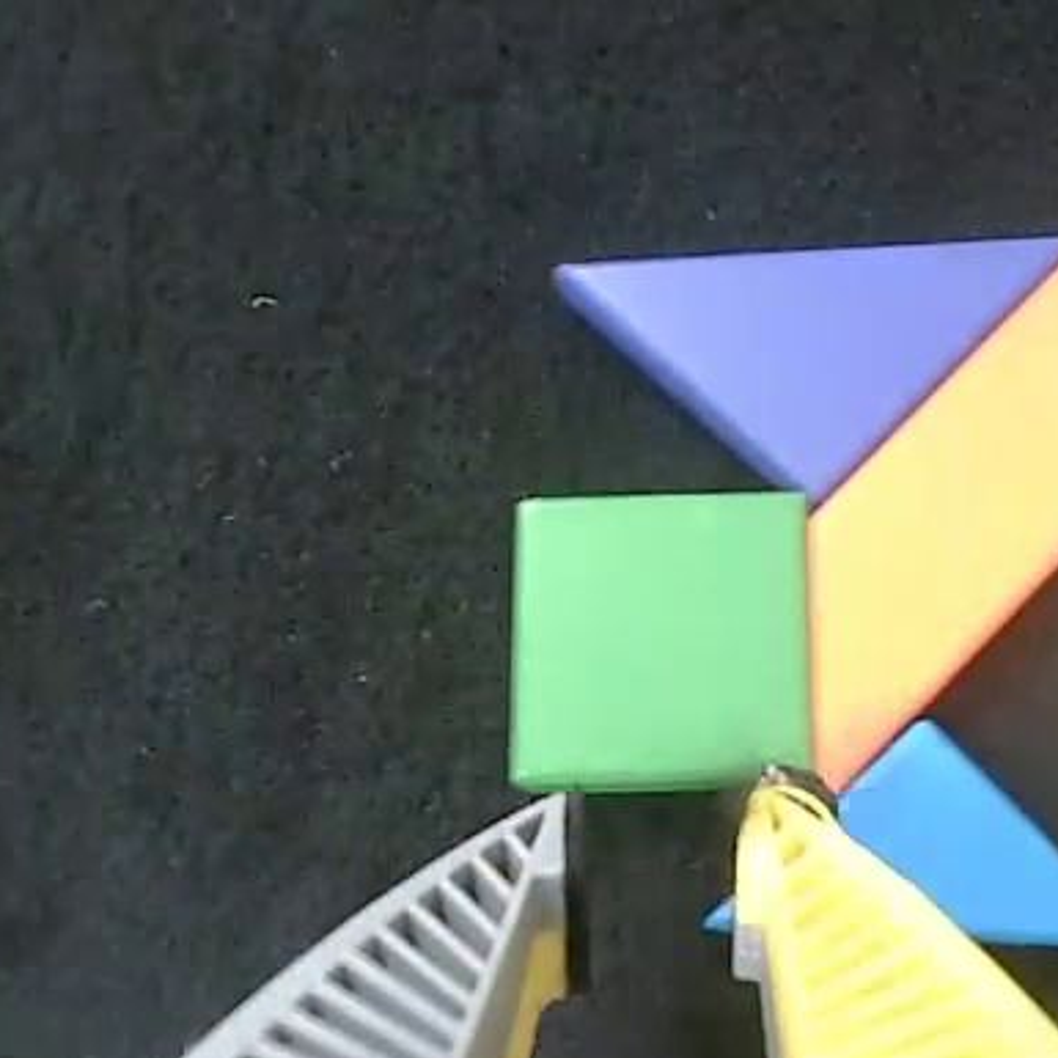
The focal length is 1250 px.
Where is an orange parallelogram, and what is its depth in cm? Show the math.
Position in the image: (949, 539)
Edges: (880, 446), (1030, 596)
Size in pixels = √((1030 - 880)² + (596 - 446)²) = 212 px
Physical size ≈ 2.5 cm
Distance from the camera = focal length × physical size / size in pixels = 1250 × 2.5 / 212 = 14.7 cm
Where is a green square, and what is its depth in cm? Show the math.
Position in the image: (655, 638)
Edges: (512, 643), (806, 643)
Size in pixels = 806 - 512 = 294 px
Physical size ≈ 3.4 cm
Distance from the camera = focal length × physical size / size in pixels = 1250 × 3.4 / 294 = 14.5 cm
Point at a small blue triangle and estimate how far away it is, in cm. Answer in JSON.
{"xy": [960, 839], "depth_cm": 14.2}
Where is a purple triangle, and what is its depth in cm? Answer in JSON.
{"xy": [814, 344], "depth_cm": 15.5}
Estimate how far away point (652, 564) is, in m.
0.148
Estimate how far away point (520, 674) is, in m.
0.146
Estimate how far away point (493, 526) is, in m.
0.158
